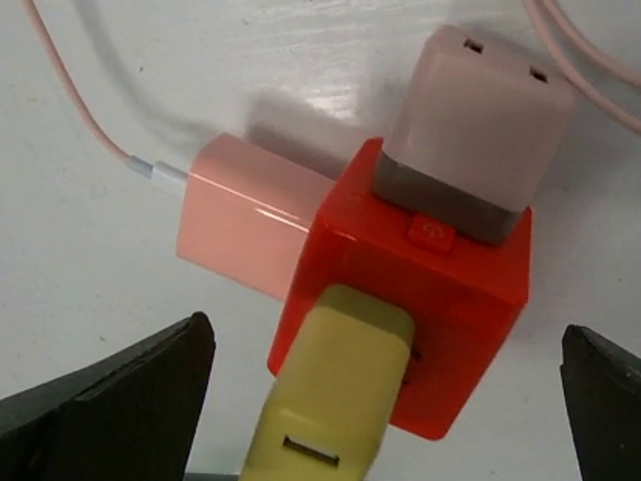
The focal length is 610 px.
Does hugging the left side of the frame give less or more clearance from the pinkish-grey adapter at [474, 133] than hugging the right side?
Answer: more
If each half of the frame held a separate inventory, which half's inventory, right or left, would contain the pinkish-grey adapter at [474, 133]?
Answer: right
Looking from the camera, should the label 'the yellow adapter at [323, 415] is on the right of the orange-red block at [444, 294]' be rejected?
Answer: yes
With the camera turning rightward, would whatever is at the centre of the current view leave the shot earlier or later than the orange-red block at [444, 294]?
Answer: earlier
